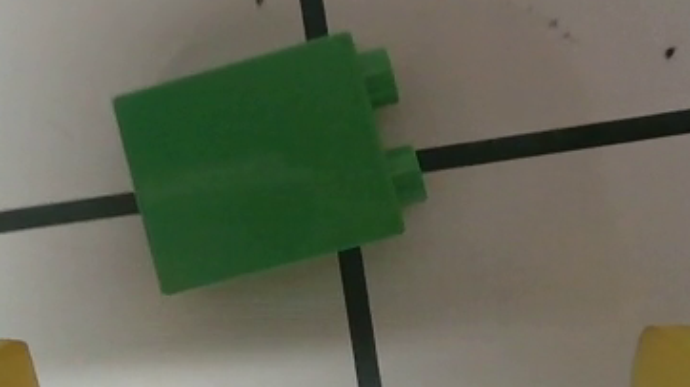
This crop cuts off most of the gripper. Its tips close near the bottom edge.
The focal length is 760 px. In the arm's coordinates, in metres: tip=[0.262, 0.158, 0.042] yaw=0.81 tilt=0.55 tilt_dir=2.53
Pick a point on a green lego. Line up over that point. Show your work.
Green lego: pixel (262, 166)
Spot straight below the gripper: (347, 319)
Gap right in the image ≈ -0.012 m
Gap up in the image ≈ 0.026 m
Image right, in the arm's axes = (cos(yaw), sin(yaw)) = (cos(0.81), sin(0.81)) = (0.689, 0.724)
Image up, in the arm's axes = (-sin(yaw), cos(yaw)) = (-0.724, 0.689)
Move = gap right * image right + gap up * image up = -0.012 * (0.689, 0.724) + 0.026 * (-0.724, 0.689) = (-0.027, 0.009) m
New position = tip + move = (0.262, 0.158) + (-0.027, 0.009) = (0.235, 0.167) m
Length of the move = sqrt((-0.027)^2 + 0.009^2) = 0.028 m
Lined up before the move (within 0.02 m)? 0.028 >= 0.02, so no
